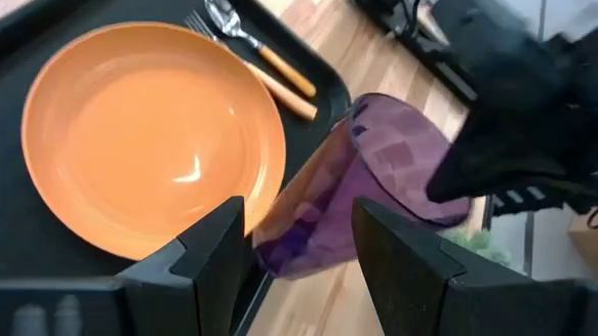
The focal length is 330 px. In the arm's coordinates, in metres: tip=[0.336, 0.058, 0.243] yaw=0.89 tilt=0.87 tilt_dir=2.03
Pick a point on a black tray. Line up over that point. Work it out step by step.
Black tray: pixel (8, 242)
Going straight down, the gripper lands at: (166, 271)
Gap right in the picture ≈ -0.129 m
Gap up in the picture ≈ 0.016 m
Picture right, in the arm's axes = (cos(yaw), sin(yaw)) = (cos(0.89), sin(0.89)) = (0.629, 0.777)
Picture up, in the arm's axes = (-sin(yaw), cos(yaw)) = (-0.777, 0.629)
Move = gap right × picture right + gap up × picture up = -0.129 × (0.629, 0.777) + 0.016 × (-0.777, 0.629) = (-0.094, -0.090) m
New position = tip + move = (0.336, 0.058) + (-0.094, -0.090) = (0.242, -0.032) m
Length of the move = √((-0.094)² + (-0.090)²) = 0.130 m
Lined up to begin with (within 0.02 m)? 0.130 ≥ 0.02, so no
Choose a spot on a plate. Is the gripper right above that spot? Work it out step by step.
Plate: pixel (152, 130)
Going straight down, the gripper lands at: (166, 271)
Gap right in the picture ≈ -0.035 m
Gap up in the picture ≈ 0.138 m
Picture right, in the arm's axes = (cos(yaw), sin(yaw)) = (cos(0.89), sin(0.89)) = (0.629, 0.777)
Picture up, in the arm's axes = (-sin(yaw), cos(yaw)) = (-0.777, 0.629)
Move = gap right × picture right + gap up × picture up = -0.035 × (0.629, 0.777) + 0.138 × (-0.777, 0.629) = (-0.129, 0.060) m
New position = tip + move = (0.336, 0.058) + (-0.129, 0.060) = (0.207, 0.118) m
Length of the move = √((-0.129)² + 0.060²) = 0.142 m
Lined up (within 0.02 m)? 0.142 ≥ 0.02, so no
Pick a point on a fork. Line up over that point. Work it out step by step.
Fork: pixel (293, 101)
Going straight down, the gripper lands at: (166, 271)
Gap right in the picture ≈ 0.133 m
Gap up in the picture ≈ 0.217 m
Picture right, in the arm's axes = (cos(yaw), sin(yaw)) = (cos(0.89), sin(0.89)) = (0.629, 0.777)
Picture up, in the arm's axes = (-sin(yaw), cos(yaw)) = (-0.777, 0.629)
Move = gap right × picture right + gap up × picture up = 0.133 × (0.629, 0.777) + 0.217 × (-0.777, 0.629) = (-0.085, 0.240) m
New position = tip + move = (0.336, 0.058) + (-0.085, 0.240) = (0.251, 0.298) m
Length of the move = √((-0.085)² + 0.240²) = 0.255 m
Lined up to begin with (within 0.02 m)? 0.255 ≥ 0.02, so no
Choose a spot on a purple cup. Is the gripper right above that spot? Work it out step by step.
Purple cup: pixel (377, 157)
Going straight down, the gripper lands at: (166, 271)
Gap right in the picture ≈ 0.103 m
Gap up in the picture ≈ 0.065 m
Picture right, in the arm's axes = (cos(yaw), sin(yaw)) = (cos(0.89), sin(0.89)) = (0.629, 0.777)
Picture up, in the arm's axes = (-sin(yaw), cos(yaw)) = (-0.777, 0.629)
Move = gap right × picture right + gap up × picture up = 0.103 × (0.629, 0.777) + 0.065 × (-0.777, 0.629) = (0.014, 0.121) m
New position = tip + move = (0.336, 0.058) + (0.014, 0.121) = (0.350, 0.179) m
Length of the move = √(0.014² + 0.121²) = 0.122 m
Lined up (within 0.02 m)? 0.122 ≥ 0.02, so no
